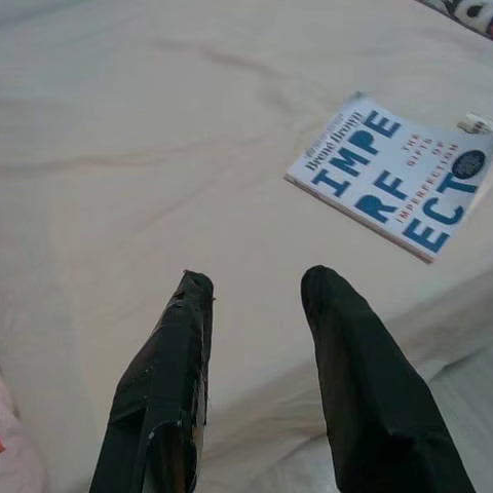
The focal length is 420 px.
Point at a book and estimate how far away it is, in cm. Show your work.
Position in the image: (407, 179)
Edge pixels: (331, 123), (471, 205)
Size in pixels = √((471 - 331)² + (205 - 123)²) = 162 px
Real size ≈ 18.7 cm
Distance = focal length × real size / size in pixels = 420 × 18.7 / 162 = 48.5 cm
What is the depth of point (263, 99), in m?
0.607
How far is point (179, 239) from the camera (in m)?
0.483
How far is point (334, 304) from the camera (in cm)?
8.6
